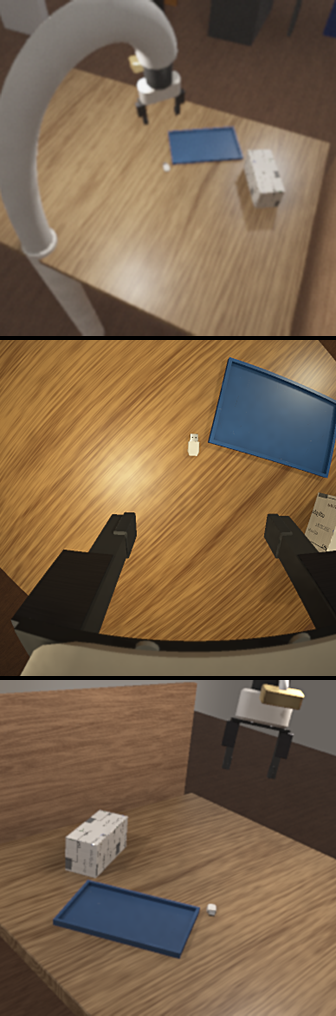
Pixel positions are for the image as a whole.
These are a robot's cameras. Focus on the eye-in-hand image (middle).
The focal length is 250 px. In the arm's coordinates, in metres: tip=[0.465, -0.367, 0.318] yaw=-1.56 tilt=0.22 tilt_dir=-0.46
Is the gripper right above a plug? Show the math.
Plug: pixel (193, 445)
Spot straight below the gripper: (173, 478)
Gap right in the picture ~ 0.031 m
Gap up in the picture ~ 0.054 m
Picture right, in the arm's axes = (cos(yaw), sin(yaw)) = (cos(-1.56), sin(-1.56)) = (0.011, -1.000)
Picture up, in the arm's axes = (-sin(yaw), cos(yaw)) = (1.000, 0.011)
Move = gap right * picture right + gap up * picture up = 0.031 * (0.011, -1.000) + 0.054 * (1.000, 0.011) = (0.054, -0.030) m
Goal = tip + move = (0.465, -0.367) + (0.054, -0.030) = (0.519, -0.397) m
Distance to move = sqrt(0.054**2 + (-0.030)**2) = 0.062 m
Lined up (within 0.02 m)? 0.062 >= 0.02, so no
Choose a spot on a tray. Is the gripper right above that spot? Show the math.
Tray: pixel (274, 419)
Spot straight below the gripper: (173, 478)
Gap right in the picture ~ 0.172 m
Gap up in the picture ~ 0.101 m
Picture right, in the arm's axes = (cos(yaw), sin(yaw)) = (cos(-1.56), sin(-1.56)) = (0.011, -1.000)
Picture up, in the arm's axes = (-sin(yaw), cos(yaw)) = (1.000, 0.011)
Move = gap right * picture right + gap up * picture up = 0.172 * (0.011, -1.000) + 0.101 * (1.000, 0.011) = (0.103, -0.171) m
Goal = tip + move = (0.465, -0.367) + (0.103, -0.171) = (0.568, -0.538) m
Distance to move = sqrt(0.103**2 + (-0.171)**2) = 0.200 m
Lined up (within 0.02 m)? 0.200 >= 0.02, so no
